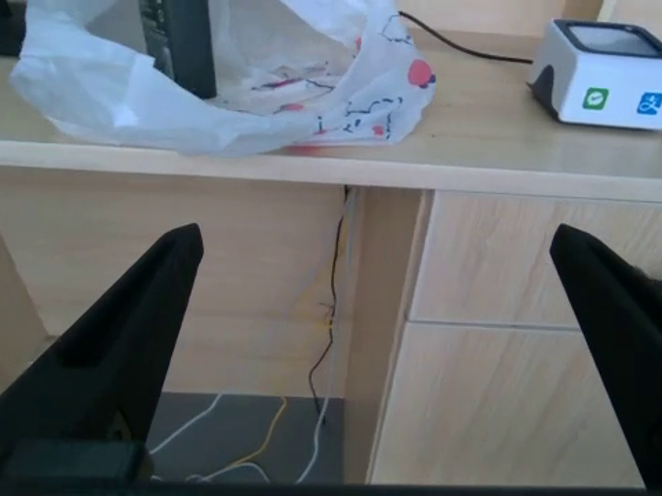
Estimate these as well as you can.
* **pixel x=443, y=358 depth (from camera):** 0.40 meters
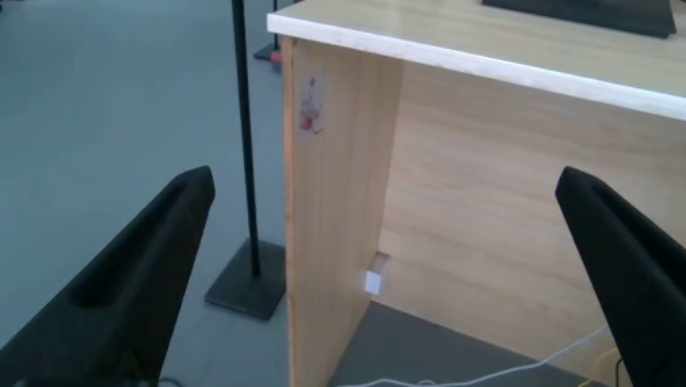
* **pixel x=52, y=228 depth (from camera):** 1.57 meters
